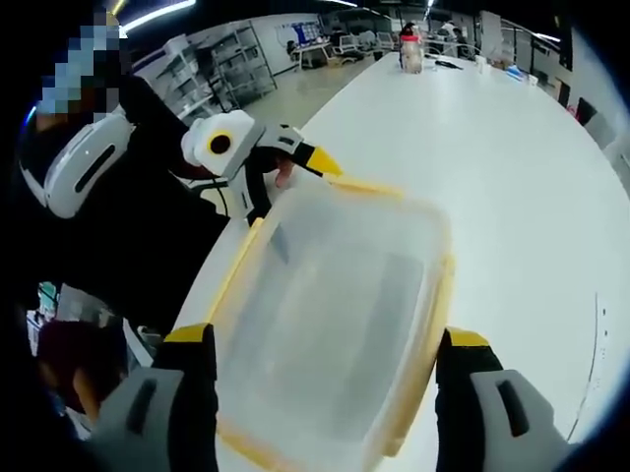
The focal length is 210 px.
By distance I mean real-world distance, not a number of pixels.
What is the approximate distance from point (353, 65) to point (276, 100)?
8.252 ft

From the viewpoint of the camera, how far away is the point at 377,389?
0.138 meters

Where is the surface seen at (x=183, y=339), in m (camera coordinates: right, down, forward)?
(-0.070, 0.049, 0.076)

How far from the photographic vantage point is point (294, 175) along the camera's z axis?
304 mm

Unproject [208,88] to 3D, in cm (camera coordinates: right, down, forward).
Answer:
(-167.6, -216.9, 203.1)

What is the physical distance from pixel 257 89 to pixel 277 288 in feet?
14.451

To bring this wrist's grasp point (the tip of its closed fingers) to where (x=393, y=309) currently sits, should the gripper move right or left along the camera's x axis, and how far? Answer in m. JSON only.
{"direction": "right", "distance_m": 0.050}

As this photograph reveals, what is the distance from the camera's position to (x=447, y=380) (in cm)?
6.0

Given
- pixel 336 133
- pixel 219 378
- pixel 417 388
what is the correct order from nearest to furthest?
1. pixel 417 388
2. pixel 219 378
3. pixel 336 133

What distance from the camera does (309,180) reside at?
0.961ft

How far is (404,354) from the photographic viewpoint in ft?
0.490

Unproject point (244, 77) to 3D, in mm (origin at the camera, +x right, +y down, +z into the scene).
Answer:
(-1523, -3085, 2810)

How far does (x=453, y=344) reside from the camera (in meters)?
0.075

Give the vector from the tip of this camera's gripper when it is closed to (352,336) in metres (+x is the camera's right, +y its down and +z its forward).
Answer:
(0.013, 0.030, 0.042)

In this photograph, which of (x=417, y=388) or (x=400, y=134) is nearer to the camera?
(x=417, y=388)

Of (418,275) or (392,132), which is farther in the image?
(392,132)

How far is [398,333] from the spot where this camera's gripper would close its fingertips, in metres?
0.067

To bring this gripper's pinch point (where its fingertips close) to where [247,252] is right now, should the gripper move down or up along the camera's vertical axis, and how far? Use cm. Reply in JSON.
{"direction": "up", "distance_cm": 4.6}

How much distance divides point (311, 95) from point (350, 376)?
11.447 ft

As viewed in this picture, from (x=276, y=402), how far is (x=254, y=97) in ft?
14.632

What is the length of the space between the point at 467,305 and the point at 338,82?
13.019 ft

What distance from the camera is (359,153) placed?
307 mm

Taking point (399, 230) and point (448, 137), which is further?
point (448, 137)

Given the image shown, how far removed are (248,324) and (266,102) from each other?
4028mm

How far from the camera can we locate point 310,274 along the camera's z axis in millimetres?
214

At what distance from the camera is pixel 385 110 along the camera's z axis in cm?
38.4

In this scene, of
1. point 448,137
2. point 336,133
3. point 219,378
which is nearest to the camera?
point 219,378
